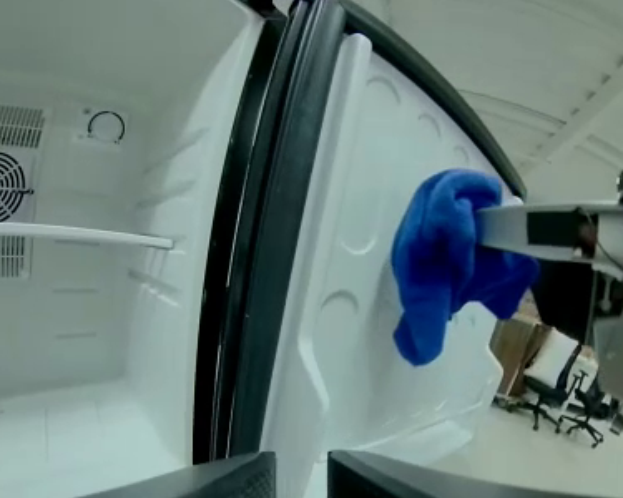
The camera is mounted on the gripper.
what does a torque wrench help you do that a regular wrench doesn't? it lets you tighten a bolt to a specific torque so you don't over- or under-tighten it.
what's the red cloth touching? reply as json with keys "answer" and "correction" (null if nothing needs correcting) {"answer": "the white inner side of the open door", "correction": "the cloth is blue, not red"}
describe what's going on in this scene an open, empty fridge with a white interior fills most of the view, and a gripper on the right is holding a bunched-up cloth against the inside of its door. in the background on the right there are some office chairs on a pale floor under a white ceiling.
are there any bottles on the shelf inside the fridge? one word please no
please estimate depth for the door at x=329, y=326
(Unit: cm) about 19.0 centimetres
